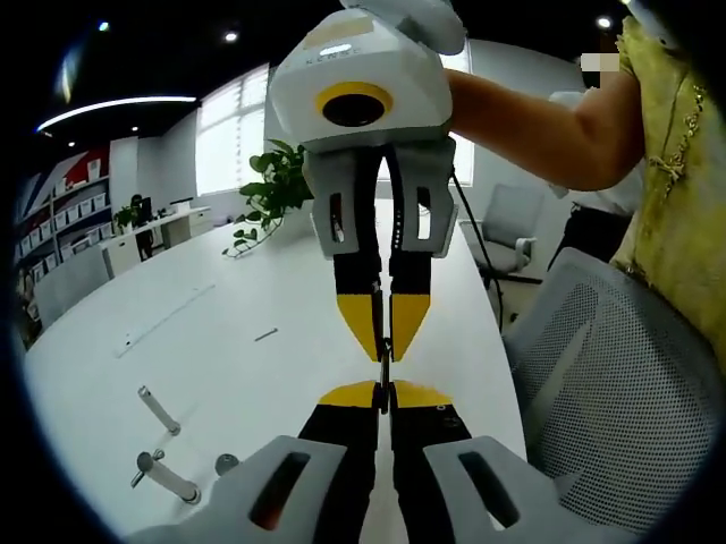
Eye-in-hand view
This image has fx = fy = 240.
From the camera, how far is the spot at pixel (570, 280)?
I'd say 0.227 m.
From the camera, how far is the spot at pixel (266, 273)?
I'd say 0.512 m.
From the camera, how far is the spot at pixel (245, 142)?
I'd say 2.553 m.
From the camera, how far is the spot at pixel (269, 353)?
I'd say 0.278 m.
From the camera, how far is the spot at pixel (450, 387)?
I'd say 0.234 m.
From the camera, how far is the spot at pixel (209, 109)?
I'd say 2.452 m.
